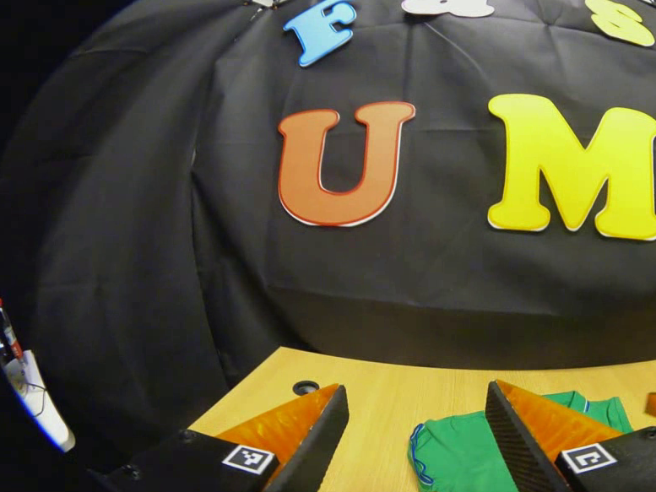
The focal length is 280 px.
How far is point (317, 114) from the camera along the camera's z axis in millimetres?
460

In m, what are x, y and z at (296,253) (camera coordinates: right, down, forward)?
(-0.060, 0.016, 0.514)

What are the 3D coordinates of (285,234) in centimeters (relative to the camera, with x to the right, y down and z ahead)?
(-8.2, -2.6, 51.6)

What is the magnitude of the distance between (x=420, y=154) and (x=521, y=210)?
0.196 metres

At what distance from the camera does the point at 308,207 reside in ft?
1.612

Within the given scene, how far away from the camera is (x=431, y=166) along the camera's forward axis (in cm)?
40.1

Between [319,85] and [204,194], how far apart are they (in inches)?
13.95

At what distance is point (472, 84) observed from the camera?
1.141ft

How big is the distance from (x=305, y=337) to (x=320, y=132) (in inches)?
18.54

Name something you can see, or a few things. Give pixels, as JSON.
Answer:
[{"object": "table", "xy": [377, 424]}, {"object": "shirt", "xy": [466, 467]}]

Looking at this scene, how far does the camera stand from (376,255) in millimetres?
458

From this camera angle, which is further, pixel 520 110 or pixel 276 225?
pixel 276 225

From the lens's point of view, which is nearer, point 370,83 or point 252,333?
point 370,83

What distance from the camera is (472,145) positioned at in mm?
368

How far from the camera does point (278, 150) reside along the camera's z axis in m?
0.499

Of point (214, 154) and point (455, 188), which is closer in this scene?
point (455, 188)

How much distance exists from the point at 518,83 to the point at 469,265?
40.2cm

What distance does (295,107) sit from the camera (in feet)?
1.556
